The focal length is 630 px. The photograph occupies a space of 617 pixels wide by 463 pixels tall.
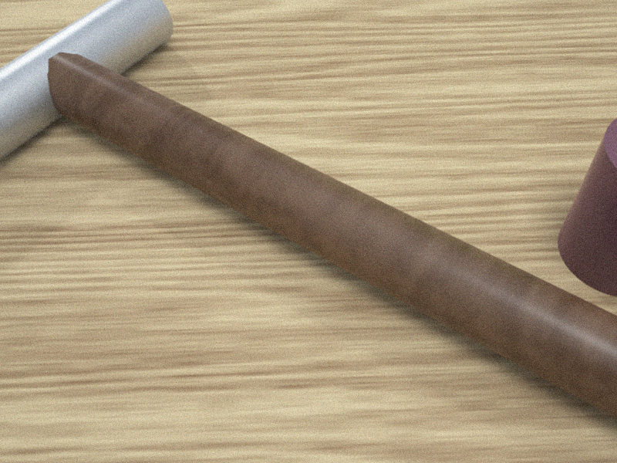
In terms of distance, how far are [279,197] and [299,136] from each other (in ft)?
0.189

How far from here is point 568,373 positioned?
0.539 ft

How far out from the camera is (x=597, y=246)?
0.621 feet

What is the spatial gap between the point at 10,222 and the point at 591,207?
19.4 cm

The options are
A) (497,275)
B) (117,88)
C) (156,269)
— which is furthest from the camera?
(117,88)

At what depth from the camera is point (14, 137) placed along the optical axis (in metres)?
0.235

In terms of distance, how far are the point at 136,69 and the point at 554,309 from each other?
0.202 m

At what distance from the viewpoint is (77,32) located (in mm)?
250

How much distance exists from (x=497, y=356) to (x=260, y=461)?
76 mm

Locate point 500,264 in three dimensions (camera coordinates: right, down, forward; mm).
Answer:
(55, 9, 178)

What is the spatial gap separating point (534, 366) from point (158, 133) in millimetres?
142

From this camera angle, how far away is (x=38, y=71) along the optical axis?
9.38 inches

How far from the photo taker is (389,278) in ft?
0.607

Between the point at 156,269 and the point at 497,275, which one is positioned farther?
the point at 156,269

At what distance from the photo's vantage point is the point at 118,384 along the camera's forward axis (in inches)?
7.22

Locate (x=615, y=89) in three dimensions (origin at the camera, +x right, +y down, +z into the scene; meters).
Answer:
(0.128, -0.059, 0.262)

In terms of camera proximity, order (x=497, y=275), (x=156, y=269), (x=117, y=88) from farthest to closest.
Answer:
(x=117, y=88), (x=156, y=269), (x=497, y=275)

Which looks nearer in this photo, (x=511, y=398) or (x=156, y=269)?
(x=511, y=398)

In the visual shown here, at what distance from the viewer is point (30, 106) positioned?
0.772 ft

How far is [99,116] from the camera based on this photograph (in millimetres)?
229

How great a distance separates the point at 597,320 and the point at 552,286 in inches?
0.58

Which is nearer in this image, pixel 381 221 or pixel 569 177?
pixel 381 221

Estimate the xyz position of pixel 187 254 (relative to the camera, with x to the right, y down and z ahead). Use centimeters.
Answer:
(-4.1, 0.8, 21.3)
